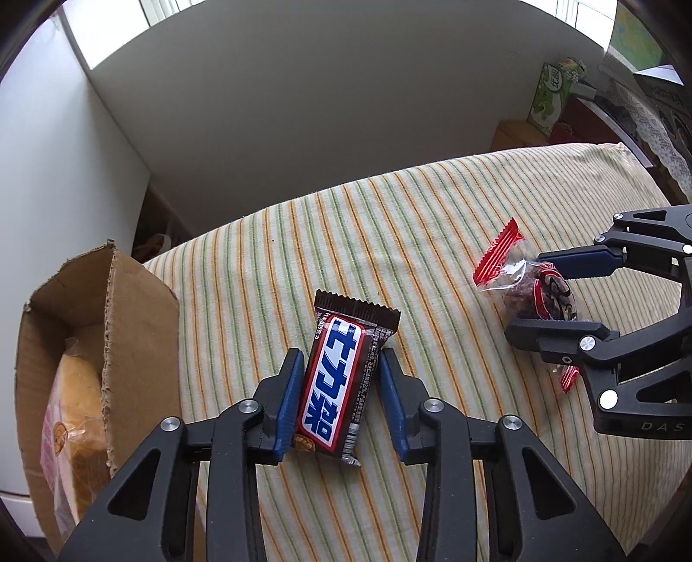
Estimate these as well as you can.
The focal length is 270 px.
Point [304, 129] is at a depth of 509 mm.
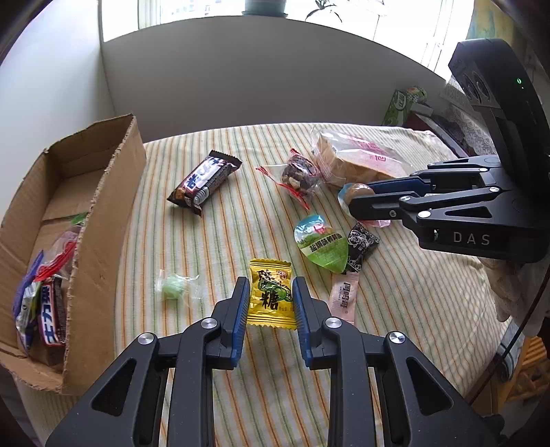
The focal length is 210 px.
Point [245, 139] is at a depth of 250 mm.
